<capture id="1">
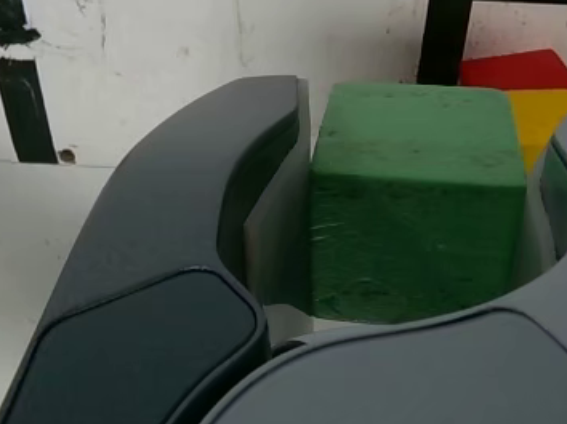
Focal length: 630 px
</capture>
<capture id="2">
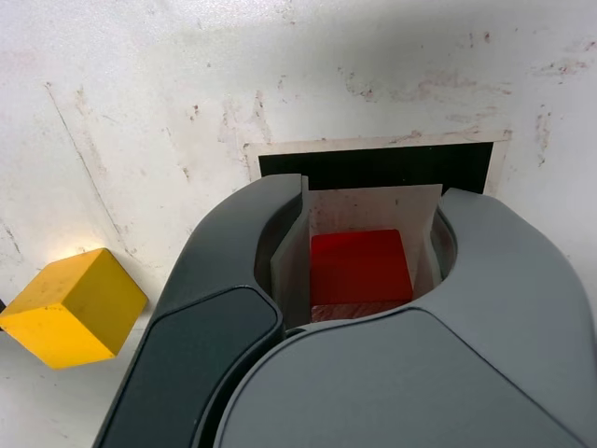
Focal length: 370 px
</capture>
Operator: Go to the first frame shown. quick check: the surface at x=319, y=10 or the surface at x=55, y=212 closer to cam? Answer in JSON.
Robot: {"result": "surface at x=319, y=10"}
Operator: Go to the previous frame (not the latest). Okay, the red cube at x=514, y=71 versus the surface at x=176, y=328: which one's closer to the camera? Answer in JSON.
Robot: {"result": "surface at x=176, y=328"}
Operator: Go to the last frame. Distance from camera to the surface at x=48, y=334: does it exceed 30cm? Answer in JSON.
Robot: {"result": false}
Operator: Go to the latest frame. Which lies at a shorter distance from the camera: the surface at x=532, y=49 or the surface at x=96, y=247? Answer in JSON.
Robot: {"result": "surface at x=532, y=49"}
